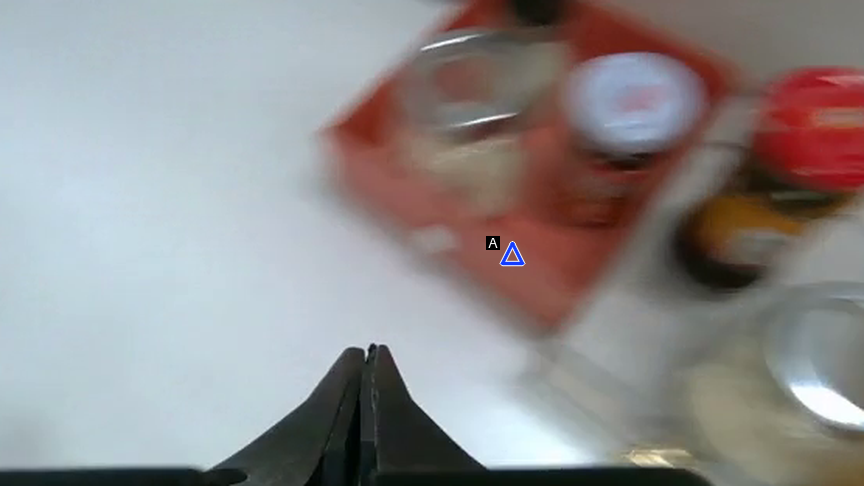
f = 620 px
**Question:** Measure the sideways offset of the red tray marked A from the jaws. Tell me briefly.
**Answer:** Close to 7.0 cm to the right.

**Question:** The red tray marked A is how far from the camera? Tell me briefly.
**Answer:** Approximately 32.6 cm.

